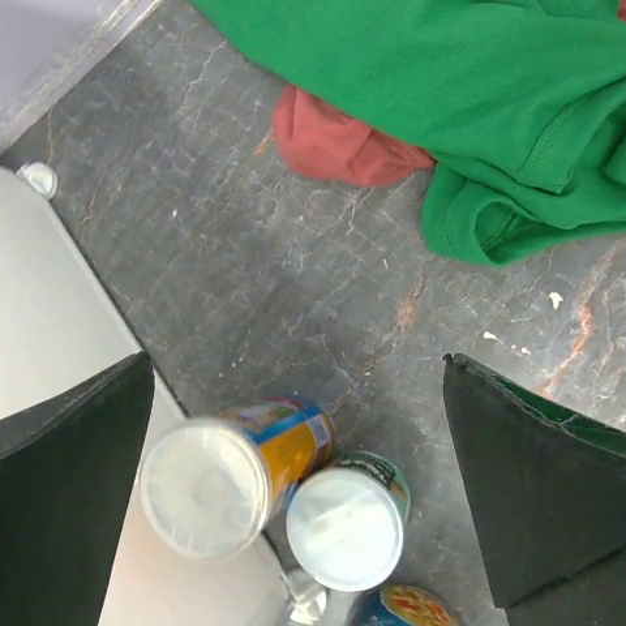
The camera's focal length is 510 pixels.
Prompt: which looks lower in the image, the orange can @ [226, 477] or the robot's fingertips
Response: The orange can @ [226, 477].

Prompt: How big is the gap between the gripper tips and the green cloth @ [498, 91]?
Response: 23.1cm.

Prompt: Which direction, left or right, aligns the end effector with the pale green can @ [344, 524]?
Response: Right.

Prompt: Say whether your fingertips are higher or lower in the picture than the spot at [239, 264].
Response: Lower.

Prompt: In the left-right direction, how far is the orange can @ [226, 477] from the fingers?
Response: Left: 3.3cm.

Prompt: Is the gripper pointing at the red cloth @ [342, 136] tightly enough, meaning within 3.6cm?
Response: No.

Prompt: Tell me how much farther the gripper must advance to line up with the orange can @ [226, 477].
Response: 0.9cm.

